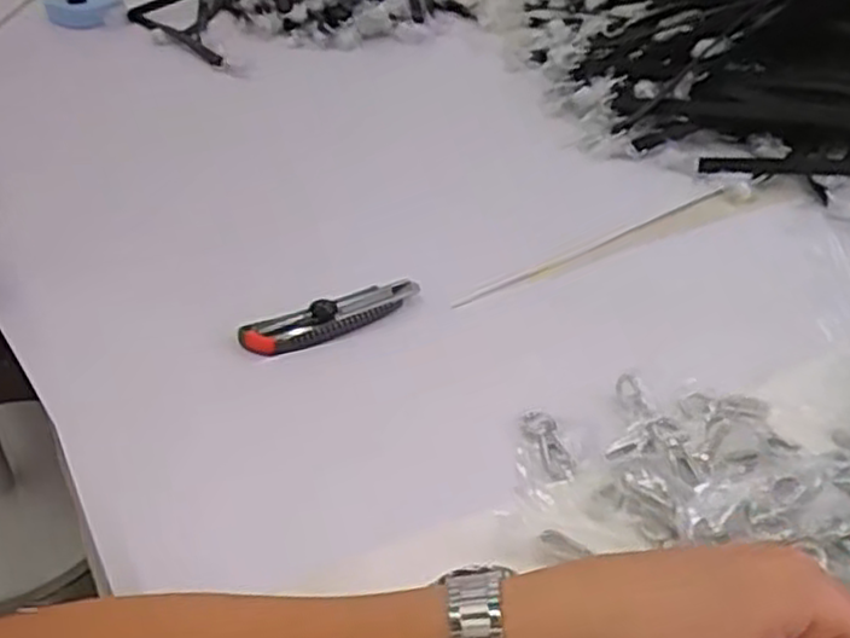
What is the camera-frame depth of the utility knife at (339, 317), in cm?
66.2
